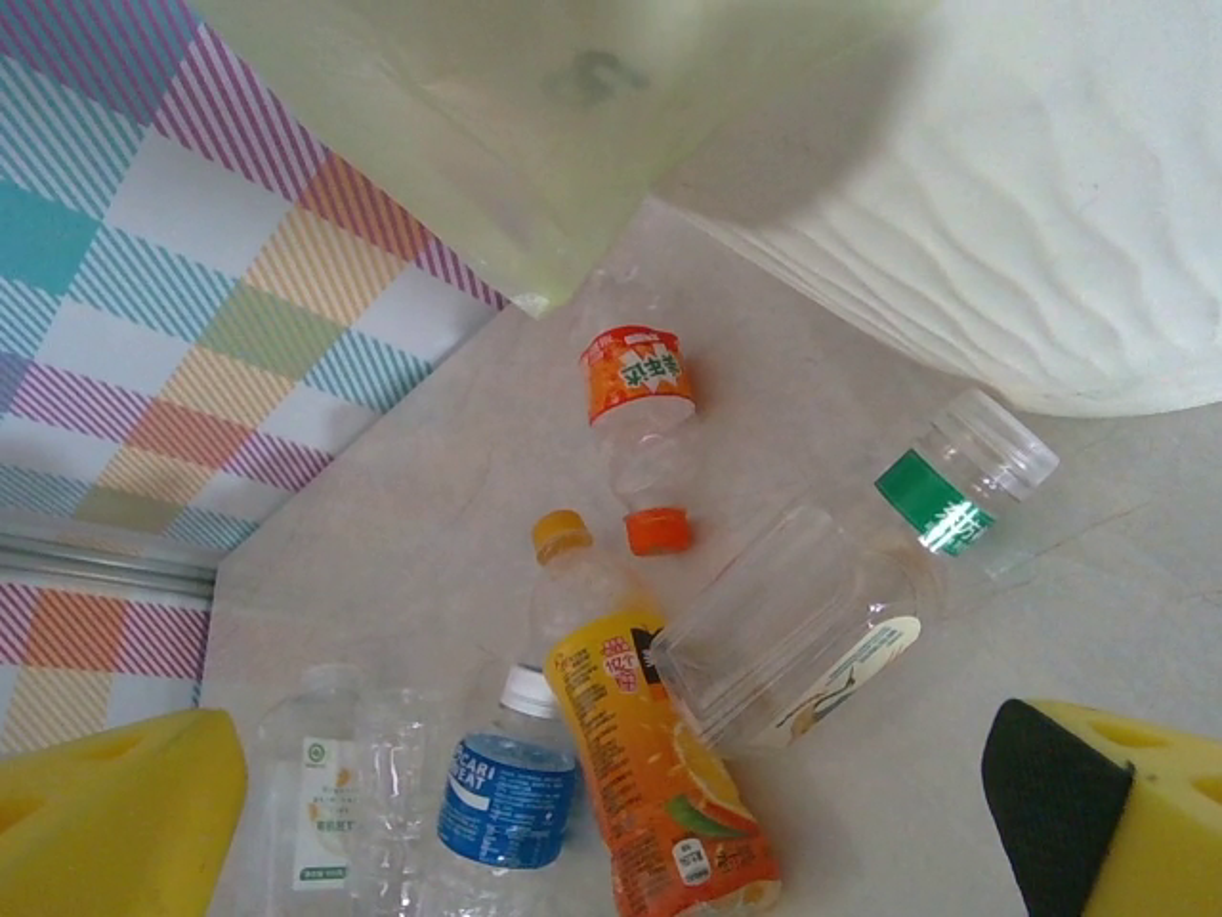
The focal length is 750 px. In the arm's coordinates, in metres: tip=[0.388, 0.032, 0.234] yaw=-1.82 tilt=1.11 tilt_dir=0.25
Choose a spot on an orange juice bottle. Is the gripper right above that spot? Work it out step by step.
Orange juice bottle: at (659, 765)
Where the gripper would land: (1094, 785)
Gap right in the image ≈ -0.139 m
Gap up in the image ≈ 0.011 m
Image right, in the arm's axes = (cos(yaw), sin(yaw)) = (cos(-1.82), sin(-1.82)) = (-0.247, -0.969)
Image up, in the arm's axes = (-sin(yaw), cos(yaw)) = (0.969, -0.247)
Move = gap right × image right + gap up × image up = -0.139 × (-0.247, -0.969) + 0.011 × (0.969, -0.247) = (0.045, 0.132) m
Goal = tip + move = (0.388, 0.032) + (0.045, 0.132) = (0.433, 0.164) m
Length of the move = √(0.045² + 0.132²) = 0.139 m
Lined up (within 0.02 m)? 0.139 ≥ 0.02, so no
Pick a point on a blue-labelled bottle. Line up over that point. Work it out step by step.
Blue-labelled bottle: at (506, 803)
Where the gripper would land: (1094, 785)
Gap right in the image ≈ -0.234 m
Gap up in the image ≈ -0.002 m
Image right, in the arm's axes = (cos(yaw), sin(yaw)) = (cos(-1.82), sin(-1.82)) = (-0.247, -0.969)
Image up, in the arm's axes = (-sin(yaw), cos(yaw)) = (0.969, -0.247)
Move = gap right × image right + gap up × image up = -0.234 × (-0.247, -0.969) + (-0.002) × (0.969, -0.247) = (0.056, 0.227) m
Goal = tip + move = (0.388, 0.032) + (0.056, 0.227) = (0.444, 0.259) m
Length of the move = √(0.056² + 0.227²) = 0.234 m
Already lined up (within 0.02 m)? 0.234 ≥ 0.02, so no
